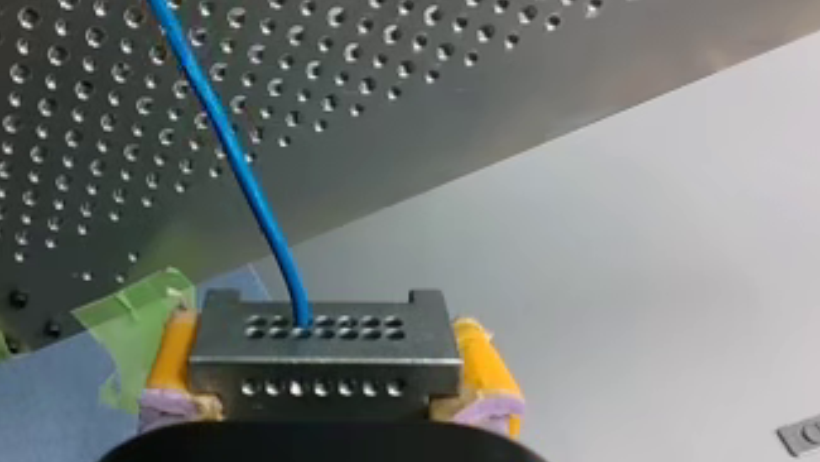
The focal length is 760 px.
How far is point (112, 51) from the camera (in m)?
0.345
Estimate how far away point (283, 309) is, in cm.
12.4
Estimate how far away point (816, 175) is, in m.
0.756
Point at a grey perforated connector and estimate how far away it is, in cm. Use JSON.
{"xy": [321, 349], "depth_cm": 11.3}
